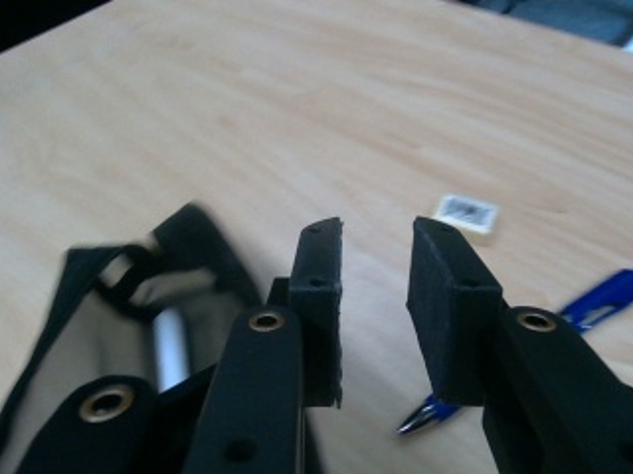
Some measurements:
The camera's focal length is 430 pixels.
1. Estimate the real-world distance between the point at column 570, row 129 and the point at column 388, row 83.
136 mm
2. please estimate depth for the point at column 115, row 234
273 mm
3. How long would a straight line from the point at column 305, row 135 to the point at column 315, row 72 be?
80 mm
